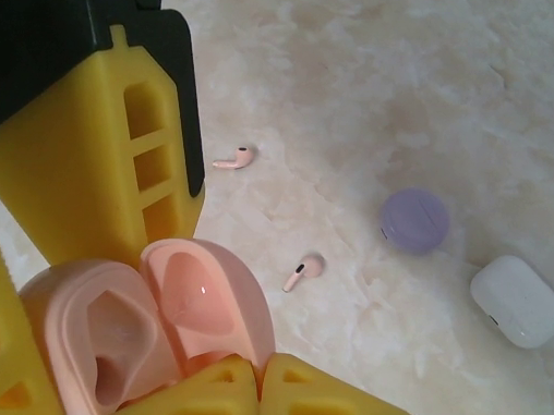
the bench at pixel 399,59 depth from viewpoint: 388 millimeters.
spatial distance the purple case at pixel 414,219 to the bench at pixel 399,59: 160 millimeters.
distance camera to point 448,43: 395 millimeters.
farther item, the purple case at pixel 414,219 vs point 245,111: Point 245,111.
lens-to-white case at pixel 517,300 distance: 291 millimeters.
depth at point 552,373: 294 millimeters.
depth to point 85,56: 71 millimeters.
